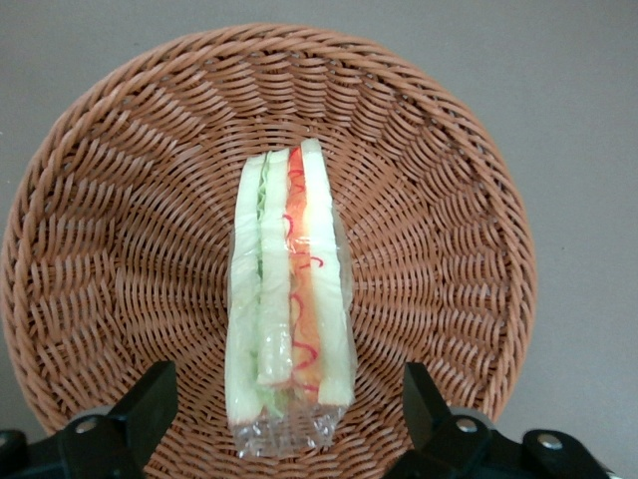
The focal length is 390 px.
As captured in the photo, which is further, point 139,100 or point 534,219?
point 534,219

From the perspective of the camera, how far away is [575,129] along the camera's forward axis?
271 mm

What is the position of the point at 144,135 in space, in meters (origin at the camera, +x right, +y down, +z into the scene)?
(-0.102, -0.063, 0.222)

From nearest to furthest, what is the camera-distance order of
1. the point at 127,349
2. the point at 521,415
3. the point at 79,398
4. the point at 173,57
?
the point at 173,57 → the point at 79,398 → the point at 127,349 → the point at 521,415

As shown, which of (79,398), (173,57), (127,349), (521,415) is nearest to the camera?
(173,57)

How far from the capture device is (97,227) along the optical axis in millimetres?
234

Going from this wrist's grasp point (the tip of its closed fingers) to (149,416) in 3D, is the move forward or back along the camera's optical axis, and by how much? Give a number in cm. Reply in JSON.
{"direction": "back", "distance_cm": 3.9}

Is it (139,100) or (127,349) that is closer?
(139,100)

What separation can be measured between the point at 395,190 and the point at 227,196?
0.107 m

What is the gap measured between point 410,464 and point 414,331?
0.181 metres

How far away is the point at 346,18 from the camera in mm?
253

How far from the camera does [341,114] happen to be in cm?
23.5

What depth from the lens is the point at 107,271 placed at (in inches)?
9.72

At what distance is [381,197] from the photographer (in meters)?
0.250

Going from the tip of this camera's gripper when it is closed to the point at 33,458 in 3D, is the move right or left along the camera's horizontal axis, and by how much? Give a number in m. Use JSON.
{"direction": "left", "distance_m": 0.062}

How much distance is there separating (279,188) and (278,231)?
2.9cm

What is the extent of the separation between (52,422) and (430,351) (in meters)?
0.231

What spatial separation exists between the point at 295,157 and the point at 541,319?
0.218 m

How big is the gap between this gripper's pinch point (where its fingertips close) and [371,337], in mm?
104

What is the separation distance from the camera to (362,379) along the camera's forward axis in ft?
0.856

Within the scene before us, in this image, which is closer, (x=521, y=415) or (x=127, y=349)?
(x=127, y=349)

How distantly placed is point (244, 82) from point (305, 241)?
0.103m

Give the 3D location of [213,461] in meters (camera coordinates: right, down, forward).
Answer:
(-0.070, 0.140, 0.249)

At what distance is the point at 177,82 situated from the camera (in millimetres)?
205

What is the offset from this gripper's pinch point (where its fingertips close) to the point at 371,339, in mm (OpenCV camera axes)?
(45, 11, 94)

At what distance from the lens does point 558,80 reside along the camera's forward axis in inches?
10.49

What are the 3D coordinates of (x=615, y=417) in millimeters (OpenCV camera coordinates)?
(226, 133, 297)
